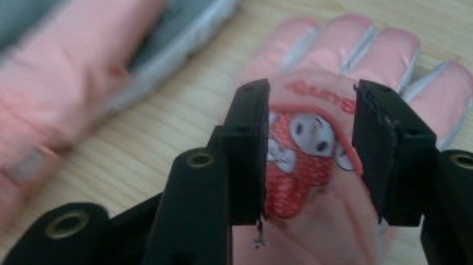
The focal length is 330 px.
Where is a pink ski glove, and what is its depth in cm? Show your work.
Location: (31, 105)
Edge pixels: (6, 55), (87, 127)
Size in the image = √((87 − 6)² + (127 − 55)²) = 108 px
Real size ≈ 4.6 cm
Distance = focal length × real size ÷ size in the image = 330 × 4.6 ÷ 108 = 14.1 cm
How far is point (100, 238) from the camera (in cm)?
5.5
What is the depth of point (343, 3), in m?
0.23
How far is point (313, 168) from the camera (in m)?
0.14
